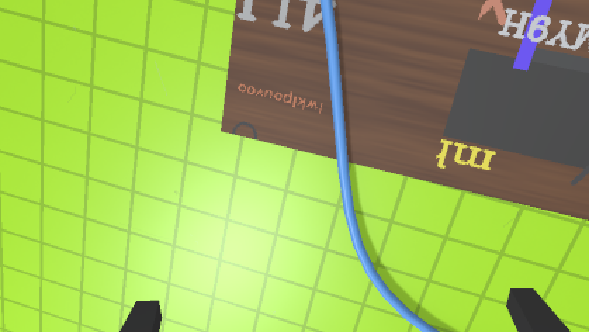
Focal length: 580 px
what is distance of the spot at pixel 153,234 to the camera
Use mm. ~217 mm
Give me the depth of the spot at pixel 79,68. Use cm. ~19.3 cm
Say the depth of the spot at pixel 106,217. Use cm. ~21.9 cm
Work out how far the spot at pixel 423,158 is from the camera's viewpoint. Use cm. ~18.1 cm
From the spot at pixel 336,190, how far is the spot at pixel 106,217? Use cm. ~9.0 cm
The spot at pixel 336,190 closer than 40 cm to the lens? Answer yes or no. Yes
